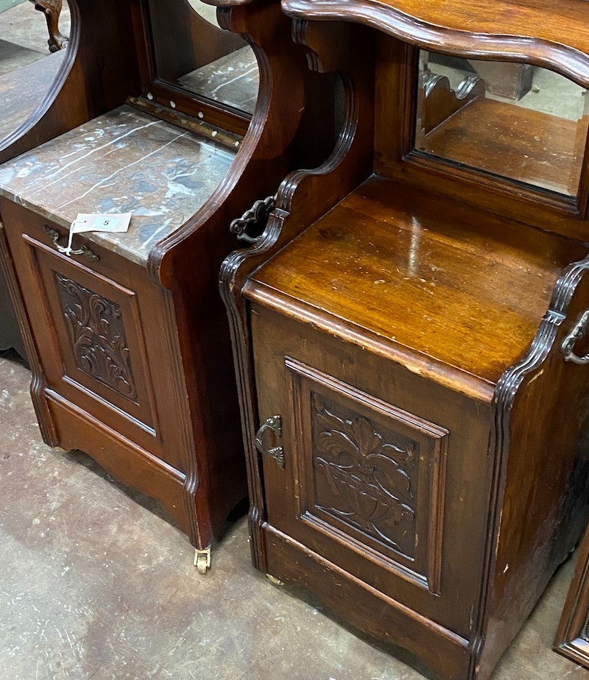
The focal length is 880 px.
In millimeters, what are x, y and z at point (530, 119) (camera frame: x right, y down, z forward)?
(422, -395, 1532)

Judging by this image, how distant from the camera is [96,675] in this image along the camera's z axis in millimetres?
1942

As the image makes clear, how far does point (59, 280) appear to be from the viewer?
1.98 metres

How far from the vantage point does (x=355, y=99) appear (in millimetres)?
1633

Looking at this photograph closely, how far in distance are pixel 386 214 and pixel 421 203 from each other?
77 millimetres

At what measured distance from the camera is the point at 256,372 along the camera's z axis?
5.54ft

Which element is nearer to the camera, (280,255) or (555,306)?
(555,306)

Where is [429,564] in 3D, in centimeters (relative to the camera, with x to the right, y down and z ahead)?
(25, 42, 165)

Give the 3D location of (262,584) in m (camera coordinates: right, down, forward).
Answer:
(-0.07, 0.57, 2.10)

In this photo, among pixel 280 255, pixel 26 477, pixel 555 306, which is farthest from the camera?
pixel 26 477

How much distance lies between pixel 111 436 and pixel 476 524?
1.00m

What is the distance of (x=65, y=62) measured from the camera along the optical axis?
1.98 metres

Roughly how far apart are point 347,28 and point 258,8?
159 mm

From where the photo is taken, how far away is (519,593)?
5.84 ft

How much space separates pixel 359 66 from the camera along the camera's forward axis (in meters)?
1.61

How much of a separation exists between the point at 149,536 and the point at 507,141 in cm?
131

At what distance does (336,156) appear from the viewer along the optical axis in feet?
5.49

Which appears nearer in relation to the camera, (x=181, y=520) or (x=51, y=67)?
(x=181, y=520)

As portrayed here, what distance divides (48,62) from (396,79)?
1520mm

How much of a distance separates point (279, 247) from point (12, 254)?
0.75 metres

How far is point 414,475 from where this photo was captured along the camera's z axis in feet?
5.10

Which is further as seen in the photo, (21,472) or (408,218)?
(21,472)

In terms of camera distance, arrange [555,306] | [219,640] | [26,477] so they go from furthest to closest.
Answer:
[26,477] > [219,640] > [555,306]
